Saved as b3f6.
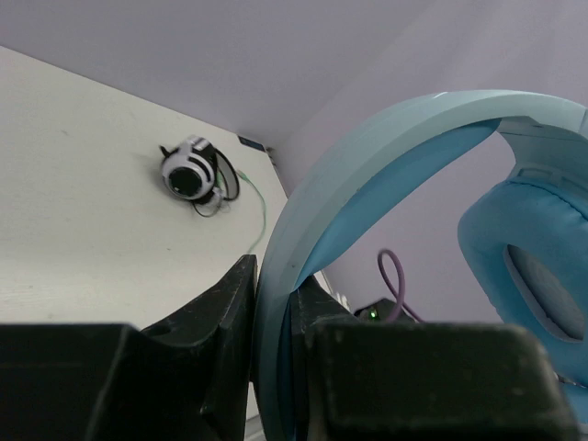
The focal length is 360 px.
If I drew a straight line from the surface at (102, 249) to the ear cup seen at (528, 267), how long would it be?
~0.548 m.

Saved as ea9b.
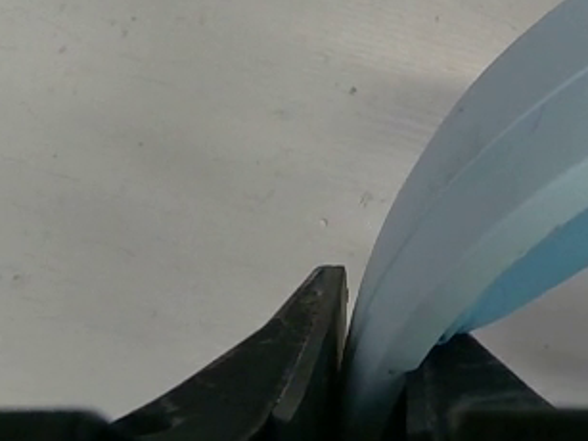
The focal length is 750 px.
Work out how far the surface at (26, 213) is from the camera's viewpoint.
~0.319 m.

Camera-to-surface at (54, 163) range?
~0.316 m.

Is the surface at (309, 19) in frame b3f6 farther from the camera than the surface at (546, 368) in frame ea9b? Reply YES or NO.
YES.

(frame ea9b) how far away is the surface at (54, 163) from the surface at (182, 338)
~0.087 m.

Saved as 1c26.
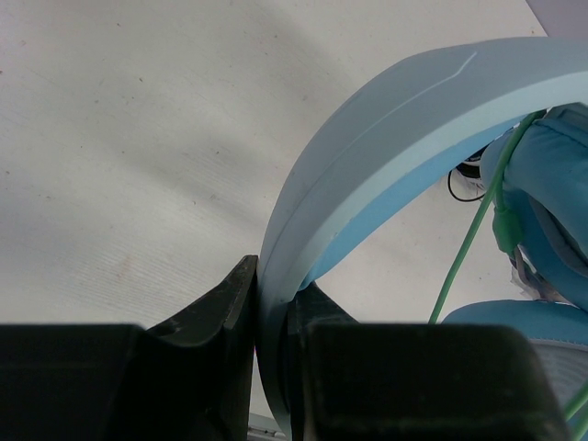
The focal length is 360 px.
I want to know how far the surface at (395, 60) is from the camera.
~0.451 m.

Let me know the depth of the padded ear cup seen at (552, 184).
~0.135 m.

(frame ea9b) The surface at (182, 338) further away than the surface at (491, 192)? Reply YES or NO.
YES.

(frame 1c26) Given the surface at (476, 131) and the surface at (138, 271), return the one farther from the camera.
The surface at (138, 271).

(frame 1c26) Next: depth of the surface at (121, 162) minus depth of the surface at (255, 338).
~0.216 m.

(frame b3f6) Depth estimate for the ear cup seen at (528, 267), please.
~0.165 m.

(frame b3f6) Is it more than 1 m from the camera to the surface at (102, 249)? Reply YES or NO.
NO.

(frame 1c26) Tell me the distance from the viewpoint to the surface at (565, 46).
~0.087 m.

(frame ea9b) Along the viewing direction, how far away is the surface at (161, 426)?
~0.075 m.

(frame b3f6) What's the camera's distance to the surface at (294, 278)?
~0.099 m.

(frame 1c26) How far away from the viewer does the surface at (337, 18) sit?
~0.407 m.

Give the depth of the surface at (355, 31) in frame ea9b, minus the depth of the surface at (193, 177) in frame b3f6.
-0.368 m.

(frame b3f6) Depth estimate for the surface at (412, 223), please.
~0.891 m.

